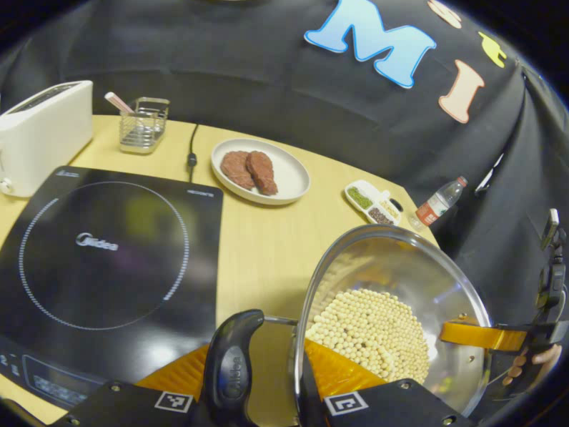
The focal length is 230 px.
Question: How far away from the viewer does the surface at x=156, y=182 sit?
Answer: 28.2 centimeters

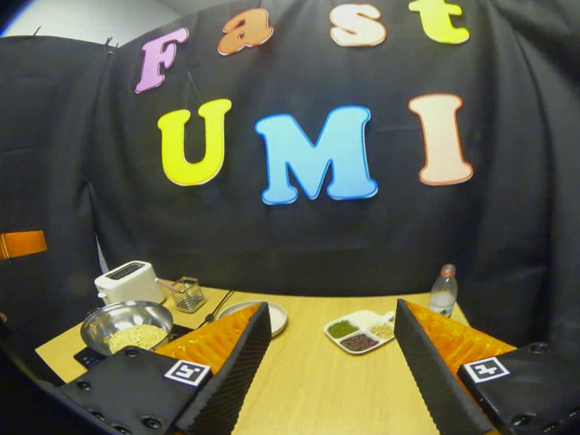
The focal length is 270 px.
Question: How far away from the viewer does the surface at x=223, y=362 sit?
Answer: 8.6 centimeters

